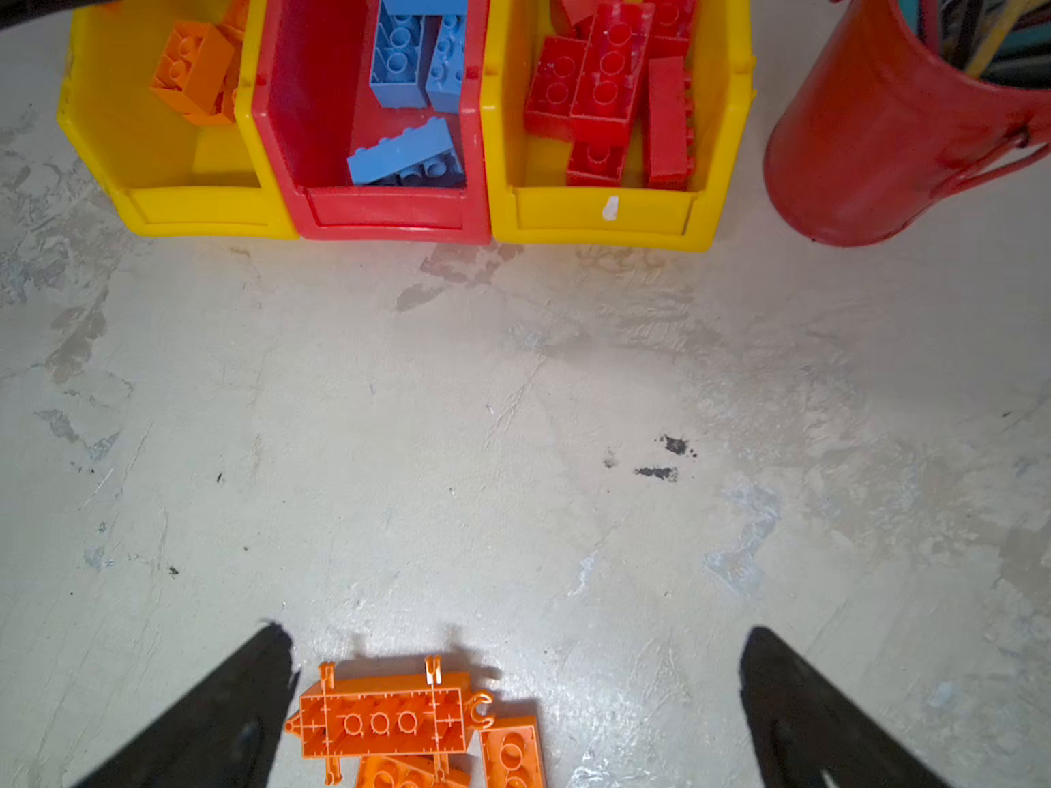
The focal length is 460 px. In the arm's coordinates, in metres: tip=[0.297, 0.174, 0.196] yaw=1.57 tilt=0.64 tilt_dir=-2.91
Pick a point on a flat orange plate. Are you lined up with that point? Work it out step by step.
Flat orange plate: at (382, 724)
Spot straight below the gripper: (561, 544)
Offset right in the picture: about -0.099 m
Offset up in the picture: about -0.090 m
Picture right, in the arm's axes = (cos(yaw), sin(yaw)) = (cos(1.57), sin(1.57)) = (0.001, 1.000)
Picture up, in the arm's axes = (-sin(yaw), cos(yaw)) = (-1.000, 0.001)
Move = offset right * picture right + offset up * picture up = -0.099 * (0.001, 1.000) + (-0.090) * (-1.000, 0.001) = (0.090, -0.099) m
Target = tip + move = (0.297, 0.174) + (0.090, -0.099) = (0.387, 0.075) m
Length of the move = sqrt(0.090^2 + (-0.099)^2) = 0.134 m
Lined up (within 0.02 m)? 0.134 >= 0.02, so no
